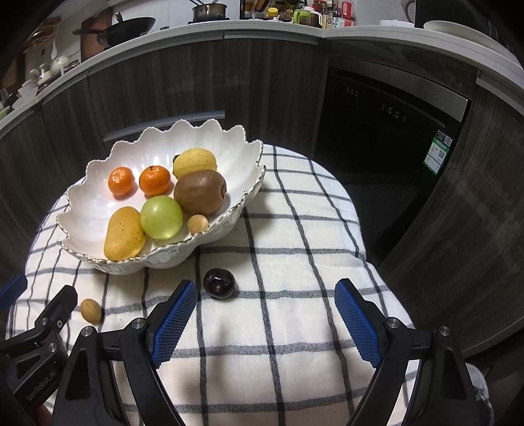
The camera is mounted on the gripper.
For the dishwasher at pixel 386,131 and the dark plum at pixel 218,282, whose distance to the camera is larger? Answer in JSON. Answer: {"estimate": "dishwasher"}
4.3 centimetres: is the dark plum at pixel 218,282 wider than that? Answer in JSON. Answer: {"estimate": false}
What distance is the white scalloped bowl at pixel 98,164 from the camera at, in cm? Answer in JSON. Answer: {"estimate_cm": 23.6}
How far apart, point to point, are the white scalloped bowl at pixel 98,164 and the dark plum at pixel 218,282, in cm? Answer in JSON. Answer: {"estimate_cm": 28.5}
